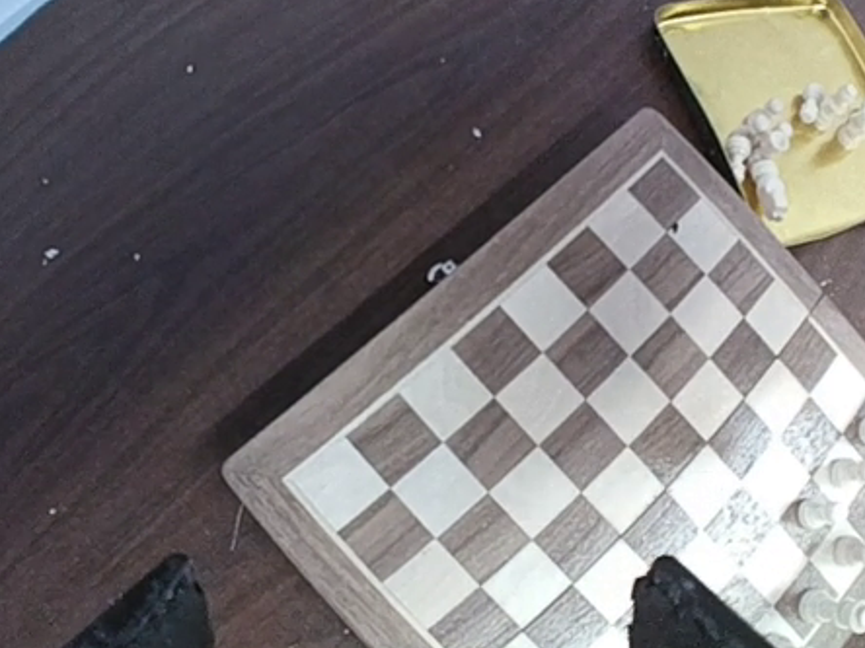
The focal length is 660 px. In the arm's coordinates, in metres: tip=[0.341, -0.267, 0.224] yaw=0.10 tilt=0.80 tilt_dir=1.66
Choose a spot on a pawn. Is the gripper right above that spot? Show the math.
Pawn: at (850, 549)
Where the gripper would land: (415, 539)
Offset right in the image ≈ 0.216 m
Offset up in the image ≈ -0.024 m
Image right, in the arm's axes = (cos(yaw), sin(yaw)) = (cos(0.10), sin(0.10)) = (0.995, 0.100)
Image up, in the arm's axes = (-sin(yaw), cos(yaw)) = (-0.100, 0.995)
Move = offset right * image right + offset up * image up = 0.216 * (0.995, 0.100) + (-0.024) * (-0.100, 0.995) = (0.217, -0.002) m
New position = tip + move = (0.341, -0.267) + (0.217, -0.002) = (0.558, -0.269) m
Distance to move = sqrt(0.217^2 + (-0.002)^2) = 0.217 m
Lined up (within 0.02 m)? 0.217 >= 0.02, so no
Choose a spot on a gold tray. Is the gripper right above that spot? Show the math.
Gold tray: at (745, 51)
Where the gripper would land: (415, 539)
Offset right in the image ≈ 0.221 m
Offset up in the image ≈ 0.292 m
Image right, in the arm's axes = (cos(yaw), sin(yaw)) = (cos(0.10), sin(0.10)) = (0.995, 0.100)
Image up, in the arm's axes = (-sin(yaw), cos(yaw)) = (-0.100, 0.995)
Move = offset right * image right + offset up * image up = 0.221 * (0.995, 0.100) + 0.292 * (-0.100, 0.995) = (0.191, 0.313) m
New position = tip + move = (0.341, -0.267) + (0.191, 0.313) = (0.532, 0.046) m
Distance to move = sqrt(0.191^2 + 0.313^2) = 0.367 m
Lined up (within 0.02 m)? 0.367 >= 0.02, so no
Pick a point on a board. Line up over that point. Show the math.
Board: at (628, 384)
Where the gripper would land: (415, 539)
Offset right in the image ≈ 0.098 m
Offset up in the image ≈ 0.069 m
Image right, in the arm's axes = (cos(yaw), sin(yaw)) = (cos(0.10), sin(0.10)) = (0.995, 0.100)
Image up, in the arm's axes = (-sin(yaw), cos(yaw)) = (-0.100, 0.995)
Move = offset right * image right + offset up * image up = 0.098 * (0.995, 0.100) + 0.069 * (-0.100, 0.995) = (0.091, 0.078) m
New position = tip + move = (0.341, -0.267) + (0.091, 0.078) = (0.432, -0.189) m
Distance to move = sqrt(0.091^2 + 0.078^2) = 0.120 m
Lined up before the move (within 0.02 m)? 0.120 >= 0.02, so no
